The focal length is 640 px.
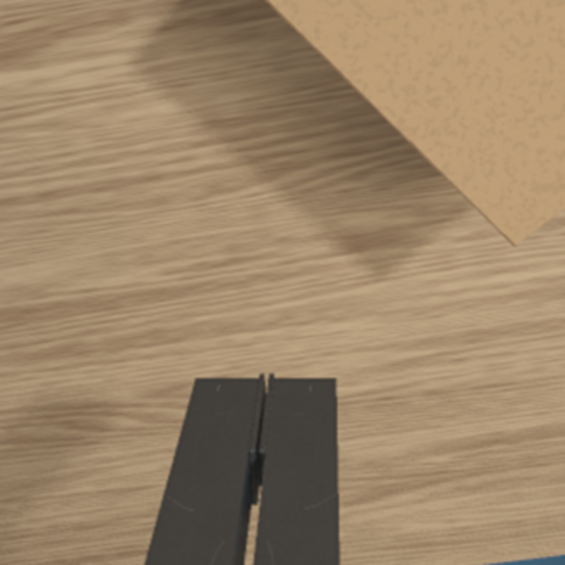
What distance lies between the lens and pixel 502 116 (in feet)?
0.58

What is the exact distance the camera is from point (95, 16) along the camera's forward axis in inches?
8.92

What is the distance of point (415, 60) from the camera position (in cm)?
17.0

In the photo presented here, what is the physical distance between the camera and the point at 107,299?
0.979 feet

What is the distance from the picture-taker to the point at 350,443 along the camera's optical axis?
34.1 centimetres

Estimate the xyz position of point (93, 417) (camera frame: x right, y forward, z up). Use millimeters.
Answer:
(-92, 340, -65)

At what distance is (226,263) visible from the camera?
28.3 cm

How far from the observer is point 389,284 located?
284 mm

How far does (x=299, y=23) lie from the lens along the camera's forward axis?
167 millimetres

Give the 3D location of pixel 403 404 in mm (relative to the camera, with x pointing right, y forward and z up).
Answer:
(60, 324, -60)

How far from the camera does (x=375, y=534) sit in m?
0.38
